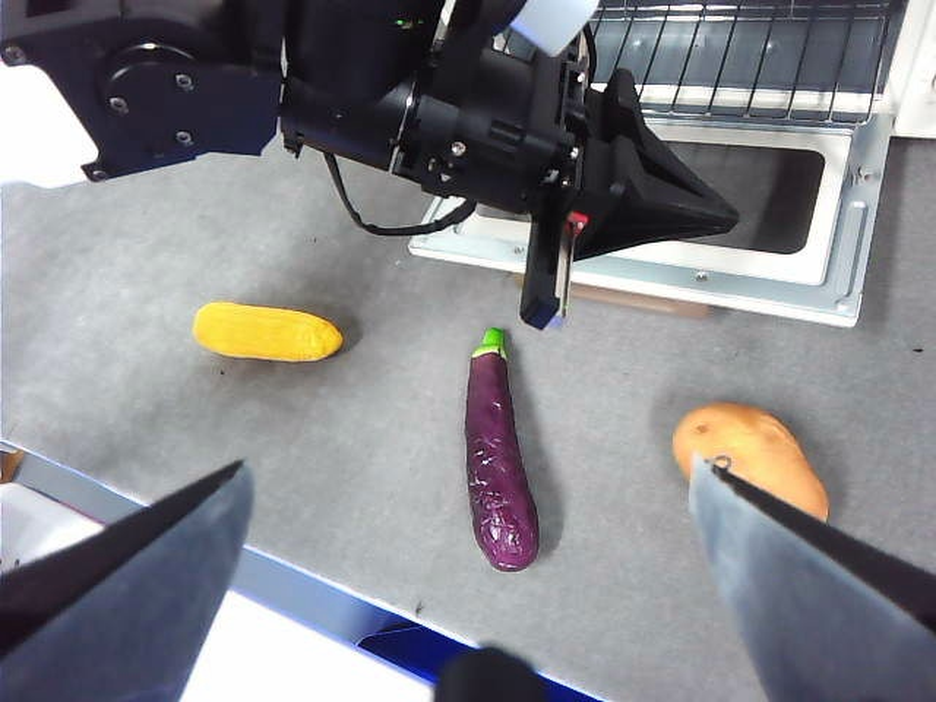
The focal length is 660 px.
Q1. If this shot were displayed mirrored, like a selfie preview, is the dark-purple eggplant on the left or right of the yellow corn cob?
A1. left

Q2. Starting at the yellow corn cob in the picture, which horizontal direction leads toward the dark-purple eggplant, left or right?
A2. right

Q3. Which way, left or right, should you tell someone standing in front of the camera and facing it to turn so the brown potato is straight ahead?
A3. left

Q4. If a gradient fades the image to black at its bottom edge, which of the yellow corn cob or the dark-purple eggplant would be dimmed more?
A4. the dark-purple eggplant

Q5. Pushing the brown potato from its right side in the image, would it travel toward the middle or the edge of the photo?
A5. the middle

